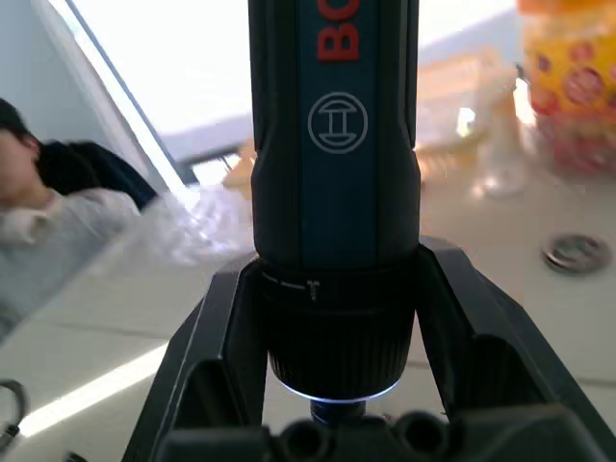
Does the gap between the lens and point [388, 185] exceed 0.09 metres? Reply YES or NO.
NO
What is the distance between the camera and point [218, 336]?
~0.063 metres
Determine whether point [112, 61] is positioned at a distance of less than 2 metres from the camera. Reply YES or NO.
YES
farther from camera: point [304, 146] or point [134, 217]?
Point [134, 217]
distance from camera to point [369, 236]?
~0.072 metres
